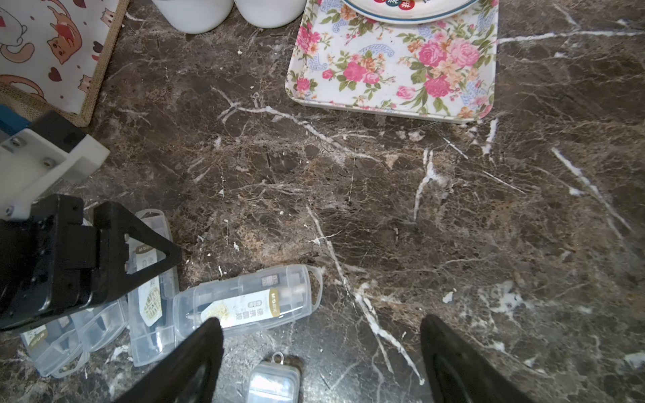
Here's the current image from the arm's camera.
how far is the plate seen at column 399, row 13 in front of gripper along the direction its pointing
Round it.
Approximately 26cm.
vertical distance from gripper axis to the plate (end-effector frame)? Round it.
Up by 15cm.
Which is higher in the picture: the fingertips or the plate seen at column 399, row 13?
The plate seen at column 399, row 13.
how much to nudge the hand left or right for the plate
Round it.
Right by 9cm.
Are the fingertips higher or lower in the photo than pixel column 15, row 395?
Higher.
